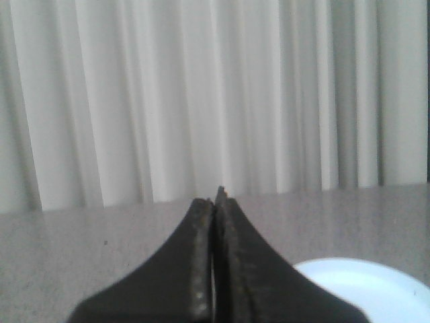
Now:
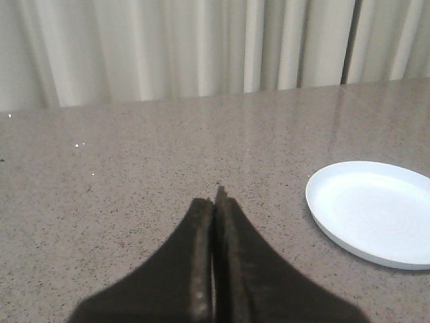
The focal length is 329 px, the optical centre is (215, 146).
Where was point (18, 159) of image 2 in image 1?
[118, 246]
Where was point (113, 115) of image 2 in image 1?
hidden
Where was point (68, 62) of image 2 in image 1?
[164, 165]
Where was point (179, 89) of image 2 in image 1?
[258, 188]
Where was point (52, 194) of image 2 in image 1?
hidden
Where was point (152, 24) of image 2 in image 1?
[236, 132]
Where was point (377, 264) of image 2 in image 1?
out of view
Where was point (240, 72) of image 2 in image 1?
[317, 171]
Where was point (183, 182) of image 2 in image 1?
hidden
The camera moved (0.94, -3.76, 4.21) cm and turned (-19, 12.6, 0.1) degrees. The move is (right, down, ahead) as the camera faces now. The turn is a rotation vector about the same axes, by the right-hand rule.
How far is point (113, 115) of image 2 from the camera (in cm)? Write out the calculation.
Match in image 1: hidden, so can't triangulate
Depth ≈ 68.6 cm
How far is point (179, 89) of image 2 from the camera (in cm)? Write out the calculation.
Match in image 1: (258, 188)
Lens distortion: small
Without the rotation = (258, 188) rotated by (19, -12.6, -0.1) degrees = (185, 77)
Shift in y = 77 − 89 = -12 px
Pixels from centre = 77 − 146 = -69 px
Depth = (focal length × move down − pixels from centre × move ahead) / shift = (329 × (-3.76) − (-69) × 4.21) / (-12) = (-1237.04 − (-290.49)) / (-12) = -946.55 / (-12) = 78.9 cm
